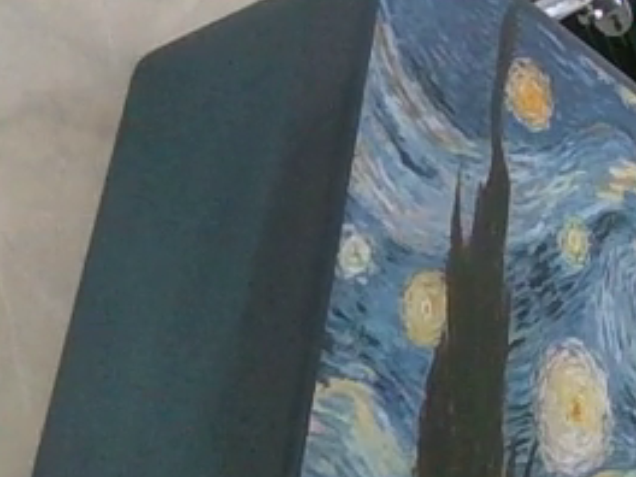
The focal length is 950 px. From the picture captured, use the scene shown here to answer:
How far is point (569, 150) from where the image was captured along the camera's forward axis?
0.556ft

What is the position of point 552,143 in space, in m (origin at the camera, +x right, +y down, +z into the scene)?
(0.042, -0.017, 0.166)

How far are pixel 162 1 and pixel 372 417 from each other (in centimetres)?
11.5

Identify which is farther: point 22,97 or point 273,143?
point 22,97

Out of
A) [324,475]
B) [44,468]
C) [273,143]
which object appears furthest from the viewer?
[44,468]

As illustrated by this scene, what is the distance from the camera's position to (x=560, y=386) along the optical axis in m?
0.160

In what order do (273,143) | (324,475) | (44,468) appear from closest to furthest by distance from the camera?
(324,475), (273,143), (44,468)

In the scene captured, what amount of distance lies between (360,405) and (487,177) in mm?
46

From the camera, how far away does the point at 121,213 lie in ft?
0.595

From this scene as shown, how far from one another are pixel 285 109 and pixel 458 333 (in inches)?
1.72

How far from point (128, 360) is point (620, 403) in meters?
0.088

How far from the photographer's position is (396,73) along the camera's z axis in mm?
141

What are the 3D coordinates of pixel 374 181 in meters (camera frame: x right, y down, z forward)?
(0.008, -0.008, 0.137)

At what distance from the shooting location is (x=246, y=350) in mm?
136

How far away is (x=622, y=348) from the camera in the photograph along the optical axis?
173mm

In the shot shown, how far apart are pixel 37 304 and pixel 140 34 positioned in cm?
6.2

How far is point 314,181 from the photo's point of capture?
13.6 centimetres

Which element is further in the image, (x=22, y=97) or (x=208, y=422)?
(x=22, y=97)

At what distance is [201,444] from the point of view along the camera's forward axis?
137 millimetres

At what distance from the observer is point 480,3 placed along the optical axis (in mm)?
156

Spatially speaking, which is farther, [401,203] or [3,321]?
[3,321]

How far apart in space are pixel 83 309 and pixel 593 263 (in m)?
0.095

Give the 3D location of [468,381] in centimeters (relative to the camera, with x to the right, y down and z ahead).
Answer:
(2.3, 2.2, 14.5)
